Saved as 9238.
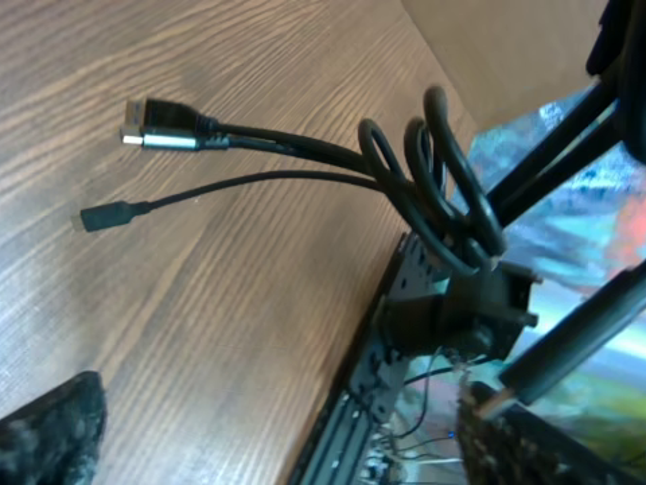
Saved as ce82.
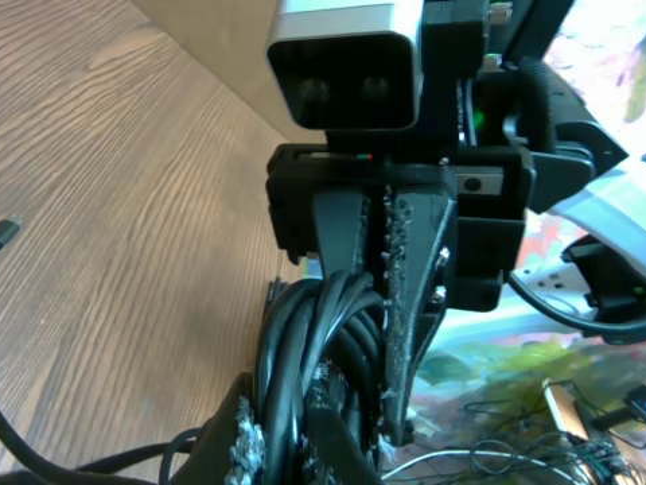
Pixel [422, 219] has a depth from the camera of 14.9 centimetres.
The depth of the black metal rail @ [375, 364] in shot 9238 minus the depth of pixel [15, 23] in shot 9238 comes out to 15.0 centimetres.
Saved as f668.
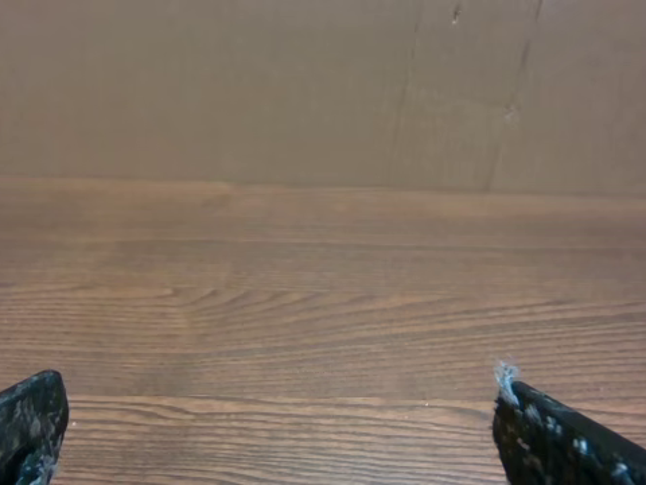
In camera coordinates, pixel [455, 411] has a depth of 30.5 centimetres.
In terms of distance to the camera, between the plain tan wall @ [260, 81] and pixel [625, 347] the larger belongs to the plain tan wall @ [260, 81].
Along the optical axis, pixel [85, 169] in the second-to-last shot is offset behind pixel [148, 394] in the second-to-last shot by 8.1 centimetres.
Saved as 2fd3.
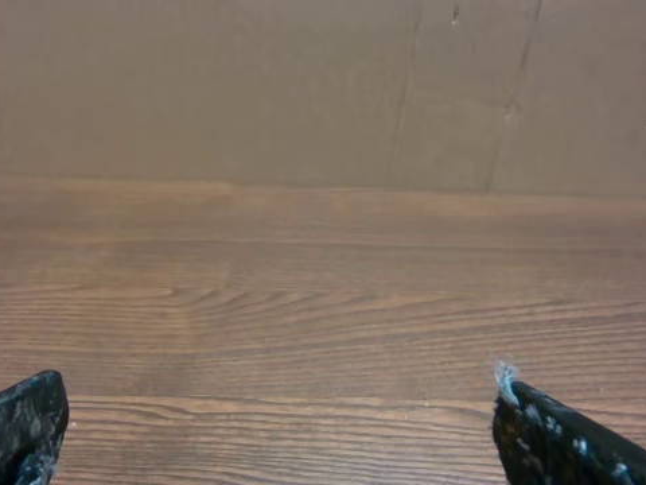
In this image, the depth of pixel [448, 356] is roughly 35.2 centimetres.
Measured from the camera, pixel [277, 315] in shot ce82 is 9.0 centimetres away.
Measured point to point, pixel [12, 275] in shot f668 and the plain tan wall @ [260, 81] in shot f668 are 35.7 centimetres apart.
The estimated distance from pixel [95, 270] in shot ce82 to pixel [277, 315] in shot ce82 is 40.4 centimetres.
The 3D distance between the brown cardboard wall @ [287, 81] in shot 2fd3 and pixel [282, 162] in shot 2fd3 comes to 10.8 centimetres.
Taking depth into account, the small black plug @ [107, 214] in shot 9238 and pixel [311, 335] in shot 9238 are 22.7 centimetres apart.
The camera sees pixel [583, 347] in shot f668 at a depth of 37.6 centimetres.
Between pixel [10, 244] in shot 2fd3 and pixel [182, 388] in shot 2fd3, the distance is 28.5 centimetres.
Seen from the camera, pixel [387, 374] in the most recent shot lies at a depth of 32.9 centimetres.
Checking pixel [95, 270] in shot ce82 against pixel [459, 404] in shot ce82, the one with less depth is pixel [95, 270] in shot ce82.
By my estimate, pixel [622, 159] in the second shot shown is 27.2 centimetres from the camera.
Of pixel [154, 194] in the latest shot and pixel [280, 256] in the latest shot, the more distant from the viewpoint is pixel [154, 194] in the latest shot.
